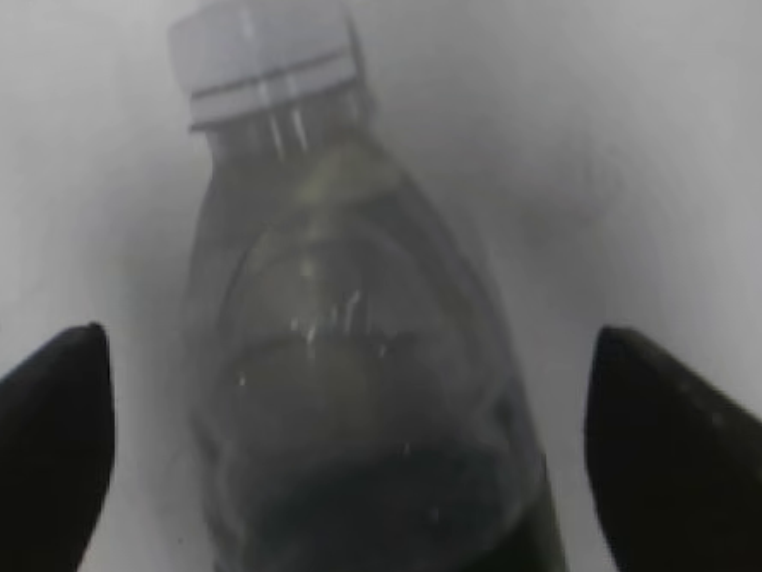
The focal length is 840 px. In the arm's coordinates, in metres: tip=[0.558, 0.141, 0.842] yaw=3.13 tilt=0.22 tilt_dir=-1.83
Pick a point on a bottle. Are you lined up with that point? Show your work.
Bottle: pixel (365, 381)
Going straight down, the gripper lands at: (330, 302)
Offset right in the picture ≈ 0.006 m
Offset up in the picture ≈ -0.014 m
Picture right, in the arm's axes = (cos(yaw), sin(yaw)) = (cos(3.13), sin(3.13)) = (-1.000, 0.012)
Picture up, in the arm's axes = (-sin(yaw), cos(yaw)) = (-0.012, -1.000)
Move = offset right · picture right + offset up · picture up = 0.006 · (-1.000, 0.012) + (-0.014) · (-0.012, -1.000) = (-0.006, 0.014) m
Target = tip + move = (0.558, 0.141) + (-0.006, 0.014) = (0.552, 0.155) m
Length of the move = √((-0.006)² + 0.014²) = 0.015 m
Lined up (within 0.02 m)? 0.015 < 0.02, so yes
